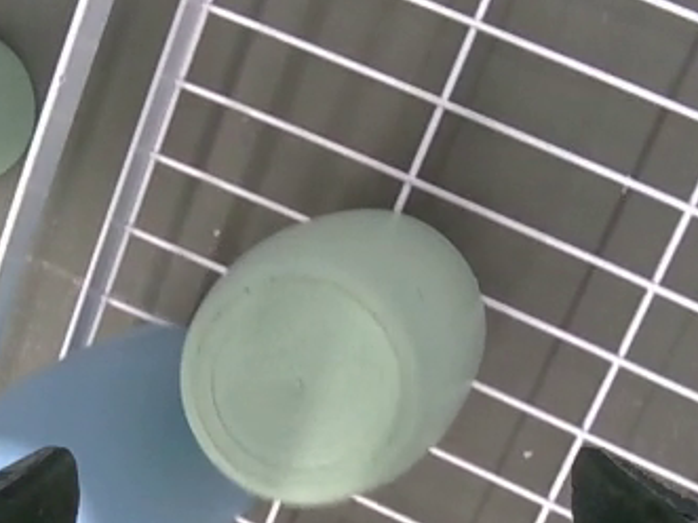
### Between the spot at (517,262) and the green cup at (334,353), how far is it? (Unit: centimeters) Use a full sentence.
The segment joining the green cup at (334,353) and the spot at (517,262) has a length of 15.7 cm.

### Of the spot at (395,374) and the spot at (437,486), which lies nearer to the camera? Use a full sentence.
Of the spot at (437,486) and the spot at (395,374), the one nearer the lens is the spot at (395,374).

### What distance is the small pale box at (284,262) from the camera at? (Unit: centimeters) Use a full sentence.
The camera can't see the small pale box from here.

